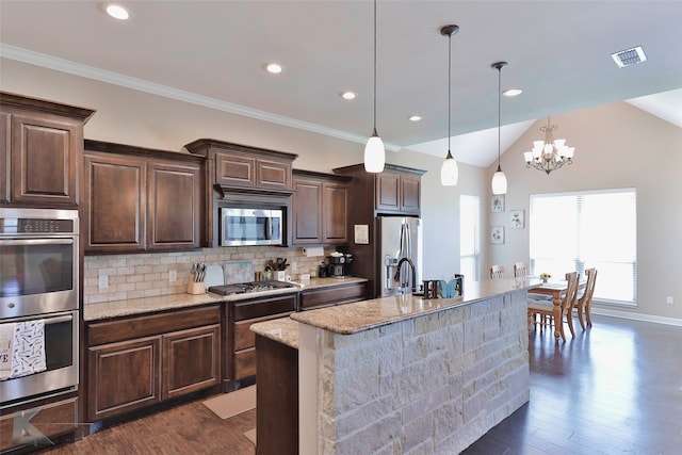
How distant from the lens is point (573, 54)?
9.57ft

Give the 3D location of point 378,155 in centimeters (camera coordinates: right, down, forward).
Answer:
(24, -46, 234)

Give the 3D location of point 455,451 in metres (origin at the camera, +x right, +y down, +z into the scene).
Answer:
(0.80, 1.56, 2.56)

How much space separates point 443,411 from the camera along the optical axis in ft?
8.19

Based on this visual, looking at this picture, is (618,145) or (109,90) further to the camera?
(618,145)

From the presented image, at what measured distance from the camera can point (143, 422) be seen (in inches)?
118

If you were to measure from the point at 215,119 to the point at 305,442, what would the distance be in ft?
11.1

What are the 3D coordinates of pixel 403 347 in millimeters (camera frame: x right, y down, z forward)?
(377, 727, 2211)

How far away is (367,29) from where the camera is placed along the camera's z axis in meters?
2.57

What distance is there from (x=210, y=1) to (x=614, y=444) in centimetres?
412

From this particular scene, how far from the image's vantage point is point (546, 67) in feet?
10.4

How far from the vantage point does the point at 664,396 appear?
11.3 feet

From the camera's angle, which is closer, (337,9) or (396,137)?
(337,9)

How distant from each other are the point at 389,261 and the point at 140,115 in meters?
3.25

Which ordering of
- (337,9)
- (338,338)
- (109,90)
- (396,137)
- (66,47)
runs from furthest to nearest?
(396,137), (109,90), (66,47), (337,9), (338,338)

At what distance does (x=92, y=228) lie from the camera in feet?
9.84

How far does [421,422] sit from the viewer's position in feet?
7.64

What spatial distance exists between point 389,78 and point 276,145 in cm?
179

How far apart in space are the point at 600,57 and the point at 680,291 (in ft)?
17.3

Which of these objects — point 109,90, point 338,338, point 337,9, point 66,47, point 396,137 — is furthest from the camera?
point 396,137

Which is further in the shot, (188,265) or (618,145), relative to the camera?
(618,145)

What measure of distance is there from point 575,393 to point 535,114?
3.13 metres

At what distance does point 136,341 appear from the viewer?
297 cm
